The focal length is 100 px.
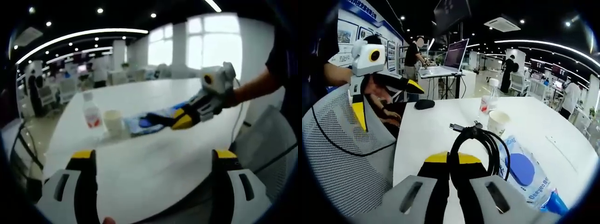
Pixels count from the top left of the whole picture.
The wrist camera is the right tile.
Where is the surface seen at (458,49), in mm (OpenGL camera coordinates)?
(38, 447, -622)

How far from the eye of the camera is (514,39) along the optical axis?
3131mm

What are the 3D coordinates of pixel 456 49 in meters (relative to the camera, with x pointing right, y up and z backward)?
(0.029, 0.462, -0.644)

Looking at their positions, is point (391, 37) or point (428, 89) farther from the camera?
point (391, 37)

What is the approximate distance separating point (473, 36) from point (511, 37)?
2051mm

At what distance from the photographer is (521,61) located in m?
3.807

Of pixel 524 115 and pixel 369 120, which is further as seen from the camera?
pixel 524 115

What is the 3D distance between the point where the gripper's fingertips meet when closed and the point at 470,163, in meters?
0.045

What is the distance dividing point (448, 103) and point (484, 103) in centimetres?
24.8

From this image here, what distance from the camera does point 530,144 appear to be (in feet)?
0.854

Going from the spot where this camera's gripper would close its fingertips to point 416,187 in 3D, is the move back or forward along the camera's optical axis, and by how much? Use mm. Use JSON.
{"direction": "back", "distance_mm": 77}

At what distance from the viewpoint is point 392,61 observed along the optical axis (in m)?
2.798

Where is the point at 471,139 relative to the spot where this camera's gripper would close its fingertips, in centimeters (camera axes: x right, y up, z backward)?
(4.5, -3.6, -16.6)

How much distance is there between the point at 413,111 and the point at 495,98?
0.341 m

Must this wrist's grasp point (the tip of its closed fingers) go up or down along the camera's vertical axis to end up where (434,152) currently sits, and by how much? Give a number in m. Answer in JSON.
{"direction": "down", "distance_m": 0.057}

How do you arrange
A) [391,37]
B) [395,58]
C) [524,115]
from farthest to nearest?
1. [395,58]
2. [391,37]
3. [524,115]

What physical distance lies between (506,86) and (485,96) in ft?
11.234

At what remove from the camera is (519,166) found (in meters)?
0.180

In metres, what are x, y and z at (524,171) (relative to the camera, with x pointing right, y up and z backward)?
(0.180, -0.154, -0.164)

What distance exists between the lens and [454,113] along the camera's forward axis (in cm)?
42.8

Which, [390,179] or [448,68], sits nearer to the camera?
[390,179]

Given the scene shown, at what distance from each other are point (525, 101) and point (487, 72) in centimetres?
475.6

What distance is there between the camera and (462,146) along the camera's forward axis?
0.883 feet

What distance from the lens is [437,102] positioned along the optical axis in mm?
523

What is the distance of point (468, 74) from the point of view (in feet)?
6.290

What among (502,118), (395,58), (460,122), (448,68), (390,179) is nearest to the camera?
(390,179)

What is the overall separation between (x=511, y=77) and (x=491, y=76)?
6.958 ft
